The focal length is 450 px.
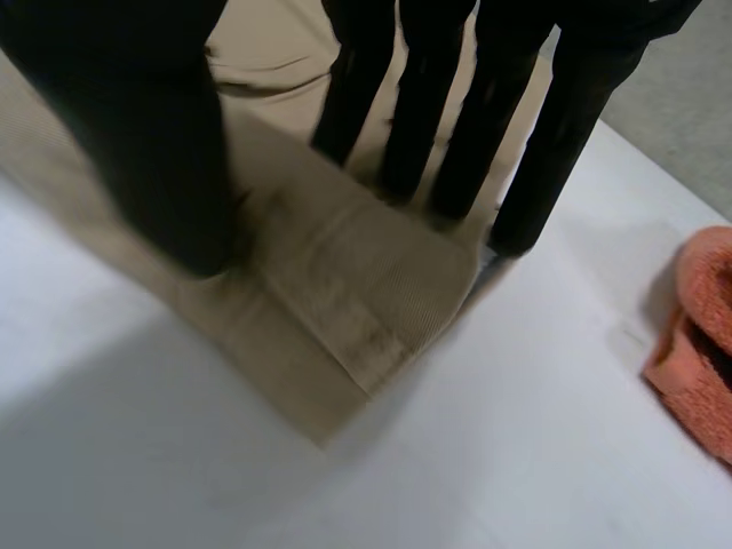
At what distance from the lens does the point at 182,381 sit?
12.3cm

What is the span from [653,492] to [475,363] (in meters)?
0.086

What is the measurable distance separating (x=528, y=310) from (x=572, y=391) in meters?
0.041

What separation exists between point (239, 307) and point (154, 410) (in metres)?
0.036

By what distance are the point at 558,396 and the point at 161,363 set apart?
15.2 centimetres

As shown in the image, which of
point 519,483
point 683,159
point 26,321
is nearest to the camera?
point 26,321

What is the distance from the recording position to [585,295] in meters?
0.245

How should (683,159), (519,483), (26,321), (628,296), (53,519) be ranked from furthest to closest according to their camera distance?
1. (683,159)
2. (628,296)
3. (519,483)
4. (26,321)
5. (53,519)

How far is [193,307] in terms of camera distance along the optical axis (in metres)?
0.135

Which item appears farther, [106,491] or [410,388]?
[410,388]

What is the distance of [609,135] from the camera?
51.0 centimetres

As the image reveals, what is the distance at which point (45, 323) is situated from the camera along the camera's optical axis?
118 millimetres

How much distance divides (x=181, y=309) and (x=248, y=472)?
2.02 inches

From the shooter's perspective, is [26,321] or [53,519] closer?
[53,519]

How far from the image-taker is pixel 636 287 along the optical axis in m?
0.280

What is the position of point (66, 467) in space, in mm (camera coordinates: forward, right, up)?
(99, -66, -44)

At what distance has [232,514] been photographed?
10.7 centimetres

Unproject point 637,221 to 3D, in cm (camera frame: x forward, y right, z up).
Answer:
(36.0, 22.2, 4.0)

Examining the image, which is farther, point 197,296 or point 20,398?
point 197,296

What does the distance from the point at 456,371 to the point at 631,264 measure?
0.648ft

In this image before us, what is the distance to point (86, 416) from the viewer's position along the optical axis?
0.107m

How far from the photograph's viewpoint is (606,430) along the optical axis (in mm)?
185

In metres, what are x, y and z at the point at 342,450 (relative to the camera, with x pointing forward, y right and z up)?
(0.131, -0.006, -0.052)
